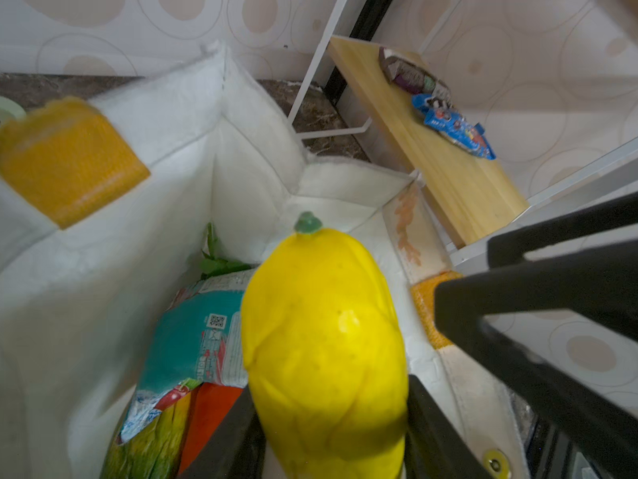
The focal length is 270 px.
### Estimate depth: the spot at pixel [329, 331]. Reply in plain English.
Measured from the camera, the spot at pixel [329, 331] is 56 mm away.

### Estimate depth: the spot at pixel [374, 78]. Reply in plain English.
Measured from the camera, the spot at pixel [374, 78] is 323 mm away.

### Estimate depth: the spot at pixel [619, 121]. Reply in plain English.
Measured from the camera, the spot at pixel [619, 121] is 310 mm away.

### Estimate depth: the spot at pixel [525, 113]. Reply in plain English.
Measured from the camera, the spot at pixel [525, 113] is 377 mm away.

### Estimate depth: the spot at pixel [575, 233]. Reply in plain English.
Measured from the camera, the spot at pixel [575, 233] is 104 mm away.

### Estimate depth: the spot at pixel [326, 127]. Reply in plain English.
Measured from the camera, the spot at pixel [326, 127] is 513 mm away.

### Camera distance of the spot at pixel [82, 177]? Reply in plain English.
From where the picture was taken, the spot at pixel [82, 177] is about 109 mm away.

